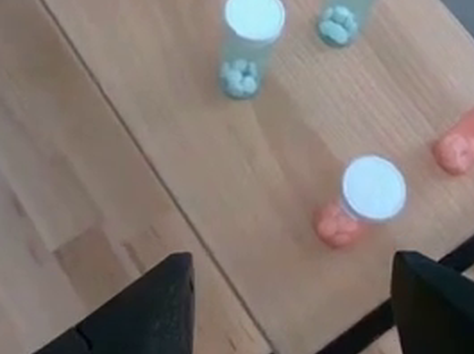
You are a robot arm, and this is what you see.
Query: For a two-finger grasp, how wide is the white cap at pixel (372, 177)? I need it in inches.
Result: Roughly 1.0 inches
Query: Where along the depth axis is the white cap at pixel (372, 177), counting from the camera? I need it in inches.
Result: Roughly 9.2 inches
